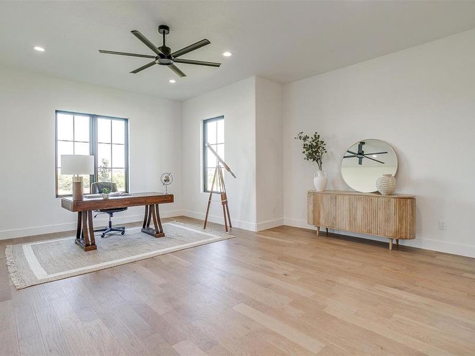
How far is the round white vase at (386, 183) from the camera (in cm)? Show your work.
Opposite edges: (375, 184), (397, 184)
Real size ≈ 29.3 cm
Size in pixels = 397 - 375 = 22 px
Focal length ≈ 270 px
Depth = focal length * real size / size in pixels = 270 * 29.3 / 22 = 359.6 cm
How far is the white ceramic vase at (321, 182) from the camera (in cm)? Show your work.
Opposite edges: (320, 170), (320, 191)
Real size ≈ 34.2 cm
Size in pixels = 191 - 170 = 21 px
Depth = focal length * real size / size in pixels = 270 * 34.2 / 21 = 439.7 cm
